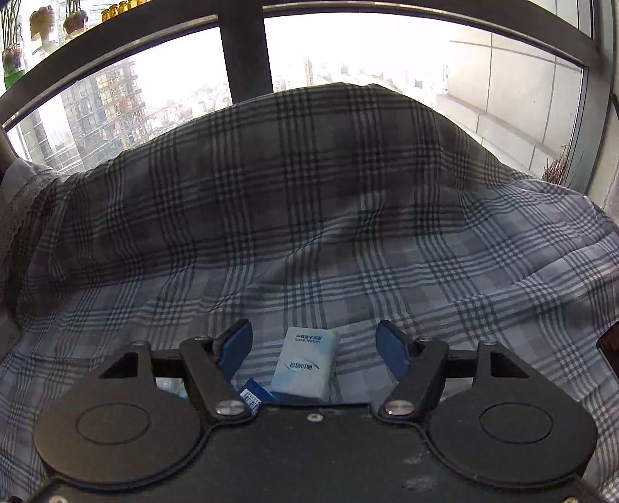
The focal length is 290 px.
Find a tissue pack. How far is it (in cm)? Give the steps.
Pixel: (305, 364)
Opposite edges: (278, 358), (334, 367)
Span in pixels = sqrt((334 - 278)^2 + (367 - 358)^2) = 57 px
Real span: about 5.4 cm
Distance from the camera = focal length * real span / span in pixels = 290 * 5.4 / 57 = 27.5 cm
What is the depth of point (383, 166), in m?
0.386
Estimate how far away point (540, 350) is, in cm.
24.5
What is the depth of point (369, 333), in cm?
30.2
